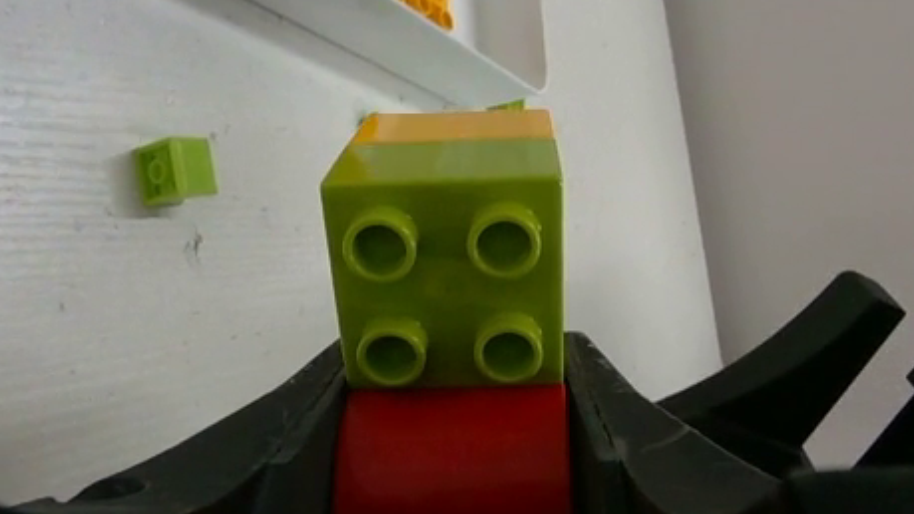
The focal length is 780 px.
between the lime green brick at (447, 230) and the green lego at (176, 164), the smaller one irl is the green lego.
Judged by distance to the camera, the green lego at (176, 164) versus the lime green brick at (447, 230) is farther.
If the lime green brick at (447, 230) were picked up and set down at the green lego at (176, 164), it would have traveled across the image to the left.
